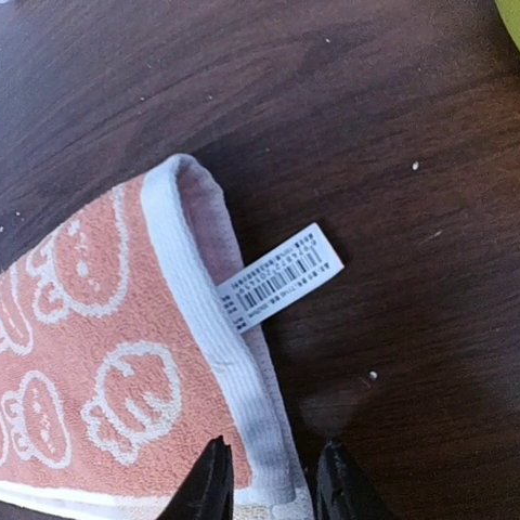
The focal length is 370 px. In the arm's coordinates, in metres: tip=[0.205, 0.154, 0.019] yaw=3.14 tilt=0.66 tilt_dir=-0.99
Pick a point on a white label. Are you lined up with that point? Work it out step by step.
White label: pixel (304, 260)
Spot straight below the gripper: (279, 450)
Error right in the image ~ 0.007 m
Error up in the image ~ 0.055 m
Image right, in the arm's axes = (cos(yaw), sin(yaw)) = (cos(3.14), sin(3.14)) = (-1.000, 0.002)
Image up, in the arm's axes = (-sin(yaw), cos(yaw)) = (-0.002, -1.000)
Move = error right * image right + error up * image up = 0.007 * (-1.000, 0.002) + 0.055 * (-0.002, -1.000) = (-0.007, -0.055) m
Target = tip + move = (0.205, 0.154) + (-0.007, -0.055) = (0.198, 0.099) m
Distance to move = sqrt((-0.007)**2 + (-0.055)**2) = 0.055 m
Lined up (within 0.02 m)? 0.055 >= 0.02, so no
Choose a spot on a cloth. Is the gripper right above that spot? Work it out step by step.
Cloth: pixel (76, 387)
Spot straight below the gripper: (279, 450)
Error right in the image ~ -0.087 m
Error up in the image ~ 0.008 m
Image right, in the arm's axes = (cos(yaw), sin(yaw)) = (cos(3.14), sin(3.14)) = (-1.000, 0.002)
Image up, in the arm's axes = (-sin(yaw), cos(yaw)) = (-0.002, -1.000)
Move = error right * image right + error up * image up = -0.087 * (-1.000, 0.002) + 0.008 * (-0.002, -1.000) = (0.087, -0.008) m
Target = tip + move = (0.205, 0.154) + (0.087, -0.008) = (0.292, 0.146) m
Distance to move = sqrt(0.087**2 + (-0.008)**2) = 0.087 m
Lined up (within 0.02 m)? 0.087 >= 0.02, so no
